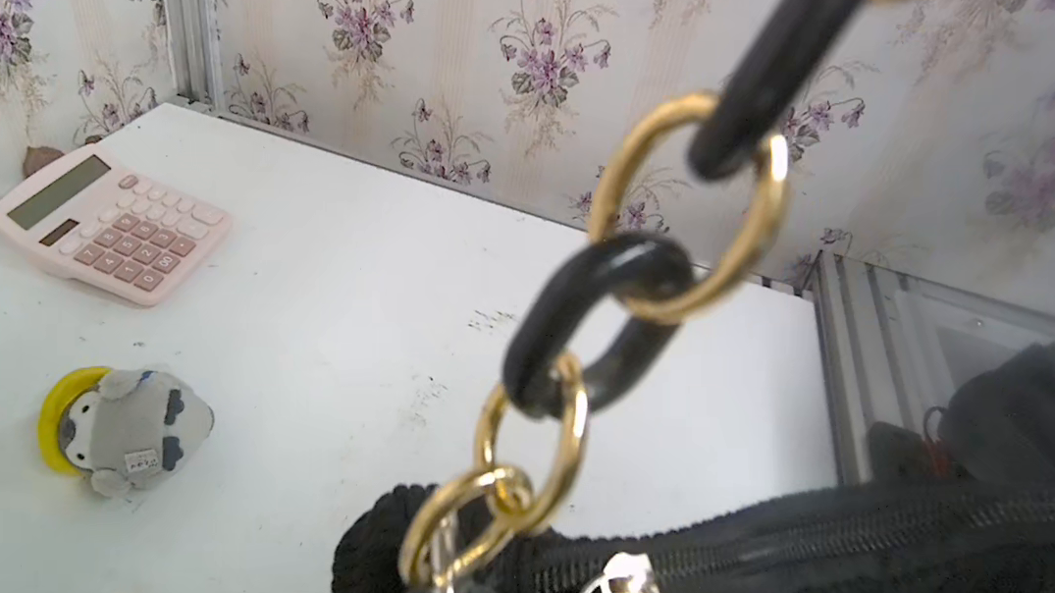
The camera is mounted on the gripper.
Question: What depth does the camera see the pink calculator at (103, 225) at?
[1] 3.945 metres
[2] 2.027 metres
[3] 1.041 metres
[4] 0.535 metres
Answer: 4

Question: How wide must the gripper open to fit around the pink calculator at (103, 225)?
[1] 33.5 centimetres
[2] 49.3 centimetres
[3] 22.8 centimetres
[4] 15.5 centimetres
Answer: 4

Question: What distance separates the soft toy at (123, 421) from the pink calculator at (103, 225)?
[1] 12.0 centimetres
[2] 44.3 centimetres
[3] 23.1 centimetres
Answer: 3

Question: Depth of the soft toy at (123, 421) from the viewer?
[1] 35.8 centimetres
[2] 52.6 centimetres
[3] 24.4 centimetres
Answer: 1

